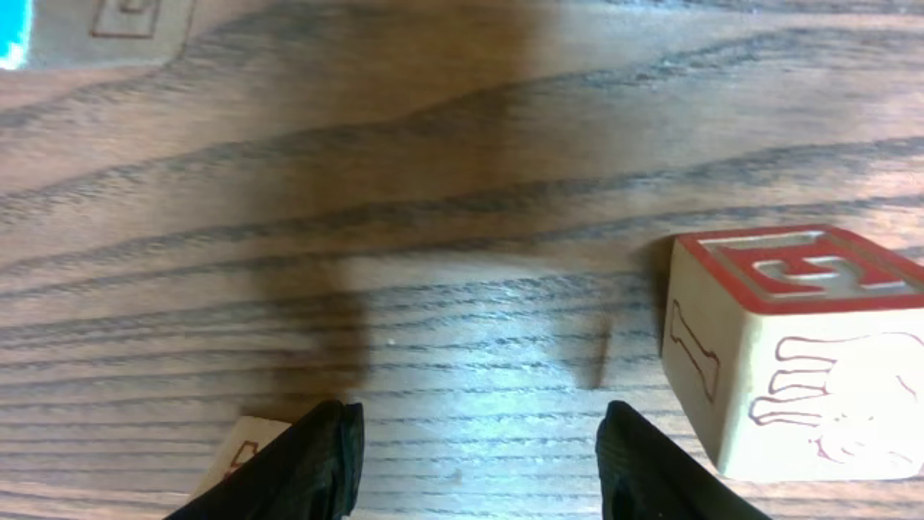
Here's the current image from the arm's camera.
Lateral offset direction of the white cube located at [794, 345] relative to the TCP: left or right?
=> right
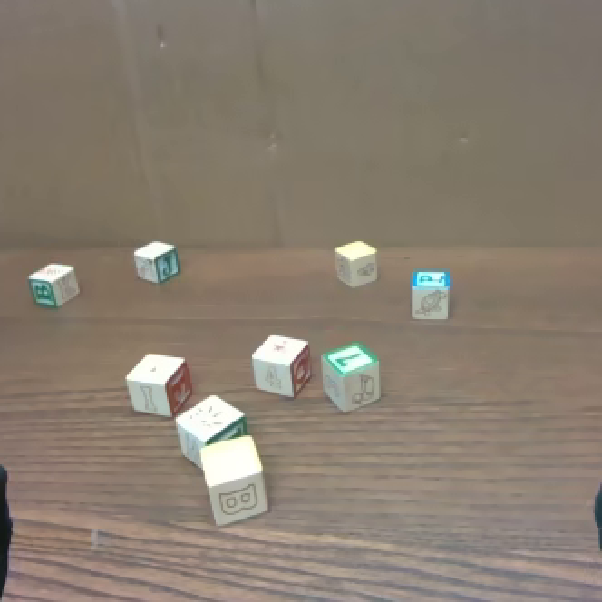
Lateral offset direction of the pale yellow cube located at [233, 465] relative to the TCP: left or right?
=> left
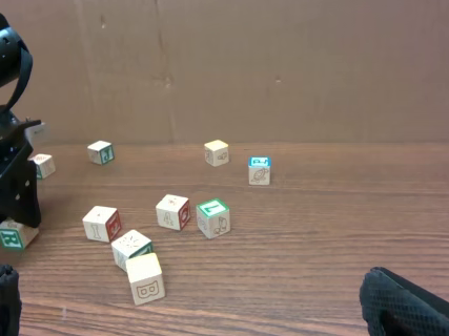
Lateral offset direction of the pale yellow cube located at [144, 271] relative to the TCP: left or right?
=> left
